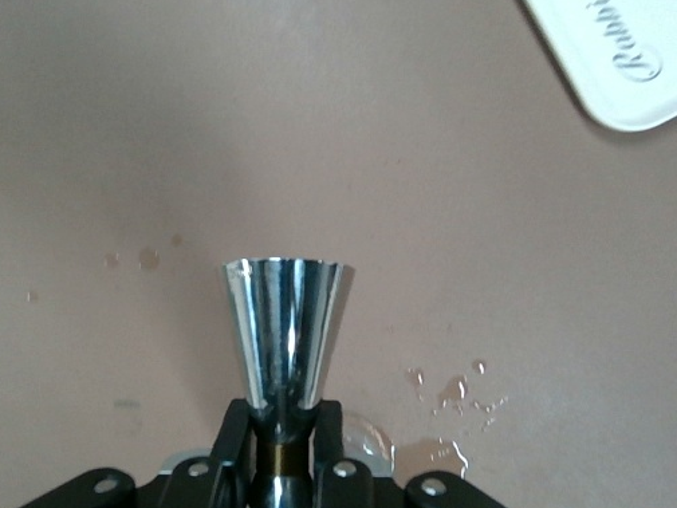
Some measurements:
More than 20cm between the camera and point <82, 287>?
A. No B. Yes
B.
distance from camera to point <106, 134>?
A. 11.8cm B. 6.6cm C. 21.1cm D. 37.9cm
D.
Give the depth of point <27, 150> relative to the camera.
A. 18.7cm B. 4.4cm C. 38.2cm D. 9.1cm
C.
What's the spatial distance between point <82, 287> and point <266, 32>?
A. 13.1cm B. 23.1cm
B.
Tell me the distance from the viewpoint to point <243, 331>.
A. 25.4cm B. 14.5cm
B.
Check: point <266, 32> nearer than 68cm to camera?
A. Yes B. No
A.
